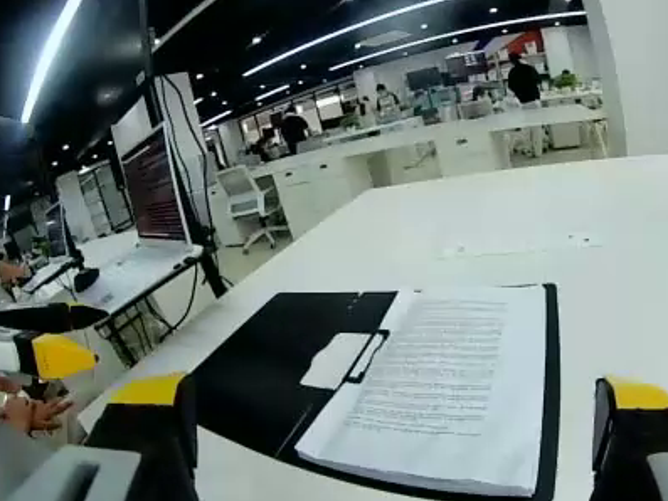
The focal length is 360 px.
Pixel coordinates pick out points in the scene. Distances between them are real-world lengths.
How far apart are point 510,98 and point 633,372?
332.0 centimetres

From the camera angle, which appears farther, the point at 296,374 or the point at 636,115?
the point at 636,115

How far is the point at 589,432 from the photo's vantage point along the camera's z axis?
0.690 feet

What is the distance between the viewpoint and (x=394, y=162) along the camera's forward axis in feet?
12.089

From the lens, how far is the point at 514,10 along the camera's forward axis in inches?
181.46

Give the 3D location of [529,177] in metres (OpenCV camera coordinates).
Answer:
(0.551, -0.207, 0.885)

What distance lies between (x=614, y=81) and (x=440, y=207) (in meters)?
2.325

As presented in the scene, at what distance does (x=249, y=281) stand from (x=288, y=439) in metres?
0.506

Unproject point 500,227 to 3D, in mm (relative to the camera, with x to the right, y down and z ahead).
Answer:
(329, -43, 648)

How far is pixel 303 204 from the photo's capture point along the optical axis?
9.922 feet

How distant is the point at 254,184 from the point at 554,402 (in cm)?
333.2

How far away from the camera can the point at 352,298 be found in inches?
22.80

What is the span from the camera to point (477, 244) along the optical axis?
612mm

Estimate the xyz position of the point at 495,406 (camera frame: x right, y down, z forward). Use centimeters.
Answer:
(14.0, 14.4, 27.5)

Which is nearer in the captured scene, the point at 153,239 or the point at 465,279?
the point at 465,279

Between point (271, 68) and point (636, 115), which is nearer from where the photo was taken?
point (636, 115)

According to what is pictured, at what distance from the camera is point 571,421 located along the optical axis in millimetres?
231

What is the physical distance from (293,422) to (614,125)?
10.095 ft

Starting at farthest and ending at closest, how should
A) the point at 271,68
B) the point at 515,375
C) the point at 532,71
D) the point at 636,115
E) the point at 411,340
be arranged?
the point at 271,68
the point at 532,71
the point at 636,115
the point at 411,340
the point at 515,375

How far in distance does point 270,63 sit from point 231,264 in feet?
12.175

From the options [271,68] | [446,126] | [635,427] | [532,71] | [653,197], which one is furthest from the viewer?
[271,68]

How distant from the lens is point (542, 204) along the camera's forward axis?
0.681m

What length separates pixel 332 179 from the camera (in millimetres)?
2810
